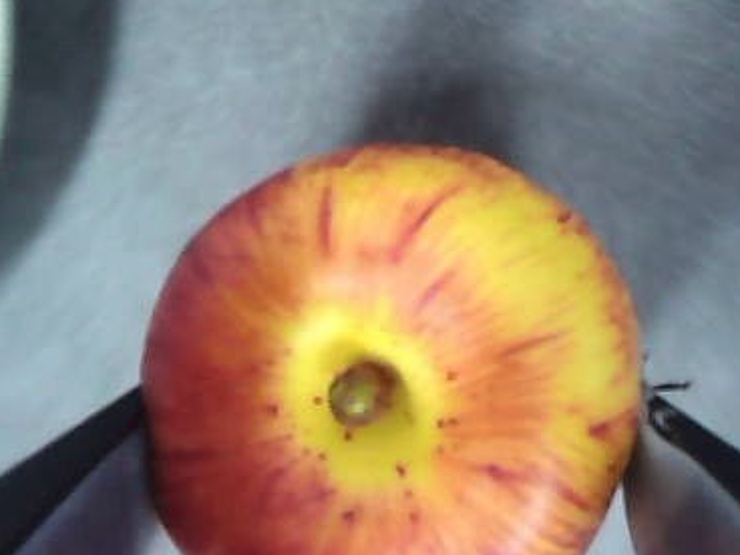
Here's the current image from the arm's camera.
Input: Camera-to-spot at pixel 51,515 range? (in mm) Roughly is fine. Leave out the unit.
Output: 93
Input: What depth would a depth sensor at the camera report for the round red-yellow apple @ 395,393? (in mm) Roughly is fine. Leave out the unit.
Output: 110
Input: Estimate the distance that separates the spot at pixel 463,105 and the round red-yellow apple @ 395,393. (in mm) Roughly is fine. Leave out the unit.
Output: 84
